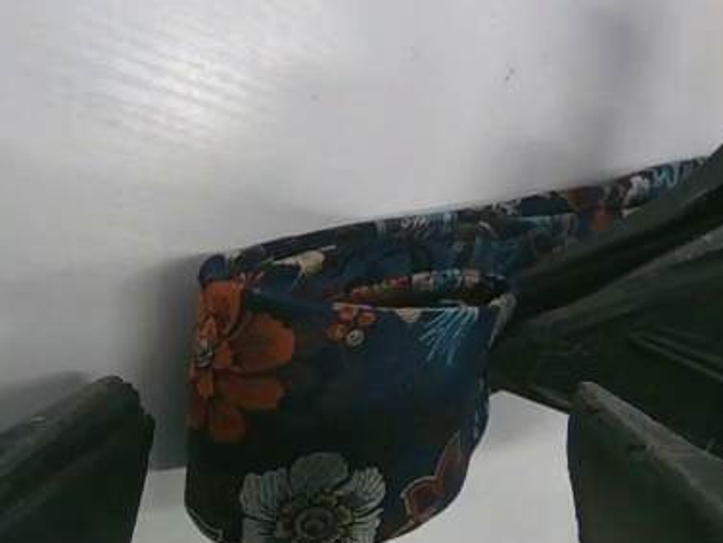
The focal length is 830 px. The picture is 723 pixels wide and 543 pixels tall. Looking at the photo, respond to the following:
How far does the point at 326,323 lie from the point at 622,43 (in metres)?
0.199

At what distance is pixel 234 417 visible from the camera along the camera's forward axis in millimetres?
145

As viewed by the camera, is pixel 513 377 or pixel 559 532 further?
pixel 559 532

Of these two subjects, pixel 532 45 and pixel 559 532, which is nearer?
pixel 532 45

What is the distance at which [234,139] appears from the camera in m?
0.172

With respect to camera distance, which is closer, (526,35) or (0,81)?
(0,81)

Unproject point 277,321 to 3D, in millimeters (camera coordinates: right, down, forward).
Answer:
(-14, 9, 141)

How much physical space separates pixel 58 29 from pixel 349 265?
0.258 ft

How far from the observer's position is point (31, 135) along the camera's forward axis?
14.1cm

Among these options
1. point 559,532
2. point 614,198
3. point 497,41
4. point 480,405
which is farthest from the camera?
point 559,532

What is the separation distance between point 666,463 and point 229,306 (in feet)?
0.252

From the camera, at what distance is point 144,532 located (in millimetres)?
170

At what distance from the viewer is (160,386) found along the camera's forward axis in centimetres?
16.8

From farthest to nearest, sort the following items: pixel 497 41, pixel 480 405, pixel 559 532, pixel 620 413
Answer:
pixel 559 532, pixel 497 41, pixel 480 405, pixel 620 413

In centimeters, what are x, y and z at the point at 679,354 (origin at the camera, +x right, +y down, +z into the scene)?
(7.3, 1.9, 18.8)

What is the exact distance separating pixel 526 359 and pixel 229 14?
0.324ft

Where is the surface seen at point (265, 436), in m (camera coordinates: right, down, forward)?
(-0.017, 0.029, 0.145)

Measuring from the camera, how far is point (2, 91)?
136 millimetres

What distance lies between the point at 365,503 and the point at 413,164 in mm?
97

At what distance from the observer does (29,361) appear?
14.6 centimetres

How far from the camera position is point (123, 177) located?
0.507 ft

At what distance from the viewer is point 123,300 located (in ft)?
0.520

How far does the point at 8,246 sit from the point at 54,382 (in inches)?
1.05
